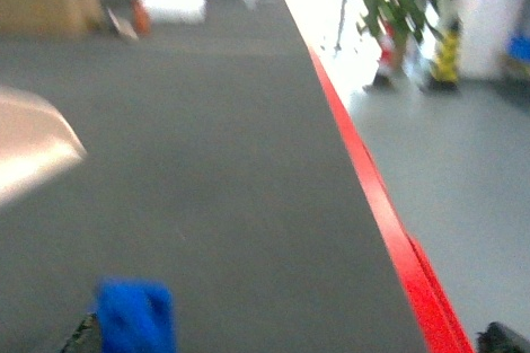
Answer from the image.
How far am I from the red edge strip, measured at the fingertips? No need to be exact.
=> about 307 millimeters
